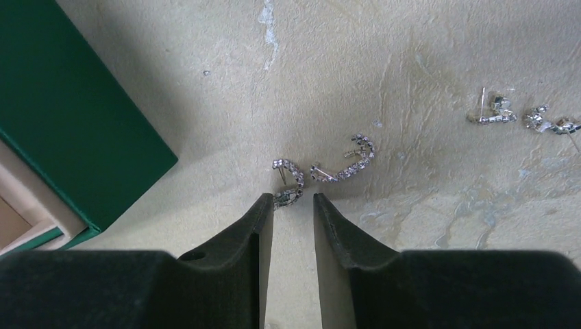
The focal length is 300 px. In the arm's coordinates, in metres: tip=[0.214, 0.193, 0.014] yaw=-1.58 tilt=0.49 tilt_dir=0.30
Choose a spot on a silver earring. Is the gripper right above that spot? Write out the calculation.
Silver earring: at (321, 176)
Where the gripper would land: (294, 193)
Offset right in the image: about 0.014 m
Offset up in the image: about 0.010 m
Image right, in the arm's axes = (cos(yaw), sin(yaw)) = (cos(-1.58), sin(-1.58)) = (-0.009, -1.000)
Image up, in the arm's axes = (-sin(yaw), cos(yaw)) = (1.000, -0.009)
Move = offset right * image right + offset up * image up = 0.014 * (-0.009, -1.000) + 0.010 * (1.000, -0.009) = (0.010, -0.014) m
Goal = tip + move = (0.214, 0.193) + (0.010, -0.014) = (0.224, 0.179) m
Distance to move = sqrt(0.010^2 + (-0.014)^2) = 0.017 m
Lined up (within 0.02 m)? 0.017 < 0.02, so yes
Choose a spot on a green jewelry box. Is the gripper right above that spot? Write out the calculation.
Green jewelry box: at (77, 130)
Where the gripper would land: (294, 193)
Offset right in the image: about -0.077 m
Offset up in the image: about 0.042 m
Image right, in the arm's axes = (cos(yaw), sin(yaw)) = (cos(-1.58), sin(-1.58)) = (-0.009, -1.000)
Image up, in the arm's axes = (-sin(yaw), cos(yaw)) = (1.000, -0.009)
Move = offset right * image right + offset up * image up = -0.077 * (-0.009, -1.000) + 0.042 * (1.000, -0.009) = (0.043, 0.077) m
Goal = tip + move = (0.214, 0.193) + (0.043, 0.077) = (0.257, 0.270) m
Distance to move = sqrt(0.043^2 + 0.077^2) = 0.088 m
Lined up (within 0.02 m)? 0.088 >= 0.02, so no
